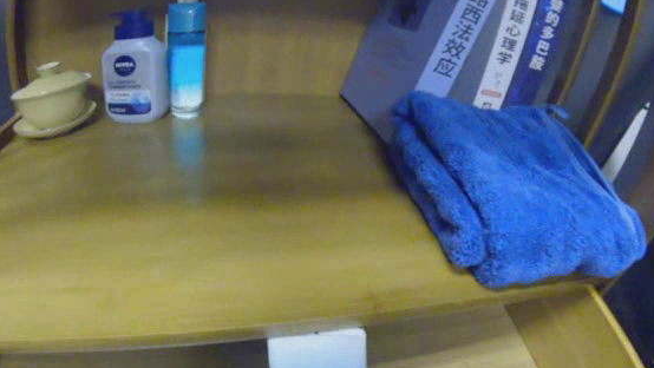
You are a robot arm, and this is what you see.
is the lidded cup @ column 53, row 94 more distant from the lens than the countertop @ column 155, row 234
Yes.
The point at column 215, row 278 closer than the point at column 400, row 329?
Yes.
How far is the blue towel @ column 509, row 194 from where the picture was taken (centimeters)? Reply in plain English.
Somewhere near 20.7 cm.
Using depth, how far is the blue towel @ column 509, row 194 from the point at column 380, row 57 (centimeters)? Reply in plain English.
Close to 25.4 cm.
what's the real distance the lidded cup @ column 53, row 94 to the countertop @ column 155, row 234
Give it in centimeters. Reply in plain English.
Looks like 21.7 cm.
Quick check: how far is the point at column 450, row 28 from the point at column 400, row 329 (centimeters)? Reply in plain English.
Close to 30.3 cm.
